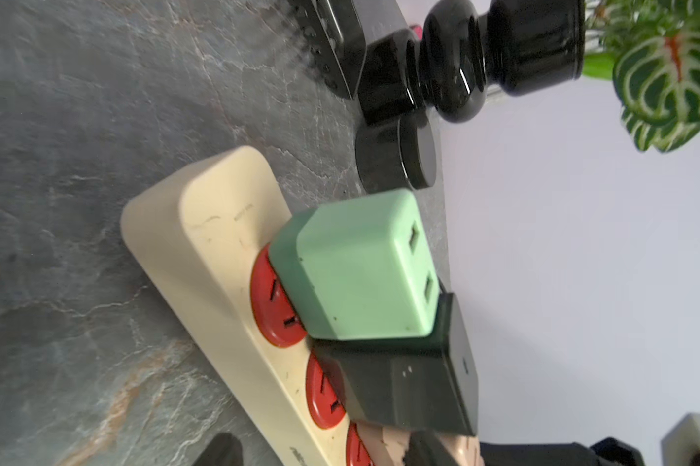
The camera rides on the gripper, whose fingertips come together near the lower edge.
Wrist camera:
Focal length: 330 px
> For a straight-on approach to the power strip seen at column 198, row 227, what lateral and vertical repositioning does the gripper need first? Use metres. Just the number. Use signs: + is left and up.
[+0.034, +0.054]
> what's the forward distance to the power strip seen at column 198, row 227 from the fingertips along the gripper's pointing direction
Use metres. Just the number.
0.025
